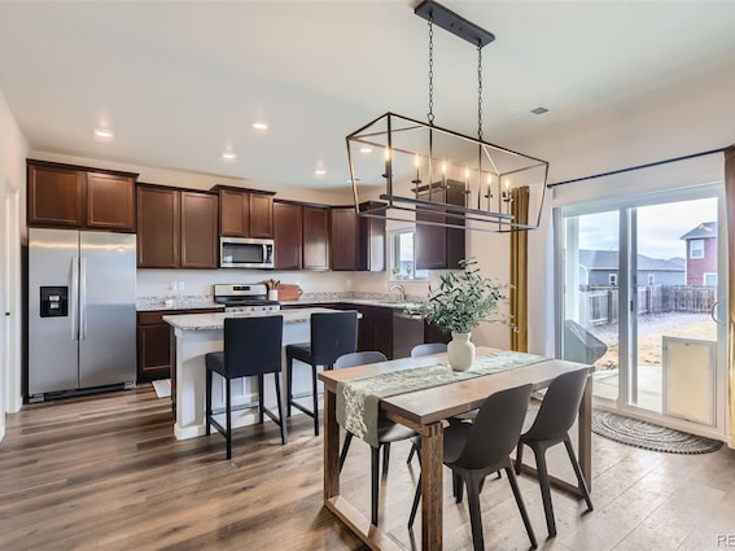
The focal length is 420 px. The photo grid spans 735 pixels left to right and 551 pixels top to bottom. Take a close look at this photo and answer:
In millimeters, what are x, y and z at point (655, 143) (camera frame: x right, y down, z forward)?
(2329, -1069, 3288)

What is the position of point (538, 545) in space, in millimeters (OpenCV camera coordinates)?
(805, 1266, 1933)

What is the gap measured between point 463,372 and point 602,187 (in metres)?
2.38

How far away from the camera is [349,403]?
81.0 inches

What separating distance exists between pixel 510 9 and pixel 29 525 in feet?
11.9

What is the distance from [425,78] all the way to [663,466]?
3064mm

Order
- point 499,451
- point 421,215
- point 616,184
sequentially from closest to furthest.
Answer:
point 499,451, point 616,184, point 421,215

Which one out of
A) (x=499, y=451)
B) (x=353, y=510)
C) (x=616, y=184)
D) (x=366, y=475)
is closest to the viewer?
(x=499, y=451)

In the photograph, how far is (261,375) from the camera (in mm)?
3187

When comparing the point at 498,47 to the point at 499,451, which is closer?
the point at 499,451

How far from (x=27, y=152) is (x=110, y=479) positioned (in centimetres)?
387

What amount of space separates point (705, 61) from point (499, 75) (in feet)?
4.28

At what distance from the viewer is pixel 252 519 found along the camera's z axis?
2211 millimetres

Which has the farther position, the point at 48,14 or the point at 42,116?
the point at 42,116

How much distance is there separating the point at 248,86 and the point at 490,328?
10.9 feet

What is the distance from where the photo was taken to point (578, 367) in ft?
7.78

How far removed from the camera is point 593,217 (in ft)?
12.6

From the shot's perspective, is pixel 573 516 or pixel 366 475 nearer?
pixel 573 516

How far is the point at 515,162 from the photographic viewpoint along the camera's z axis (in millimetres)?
4413

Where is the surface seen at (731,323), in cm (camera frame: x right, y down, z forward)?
(255, 34, 283)

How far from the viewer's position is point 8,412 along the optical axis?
3.90 meters

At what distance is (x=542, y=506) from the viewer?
7.43ft

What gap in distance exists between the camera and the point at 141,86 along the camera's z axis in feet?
10.3
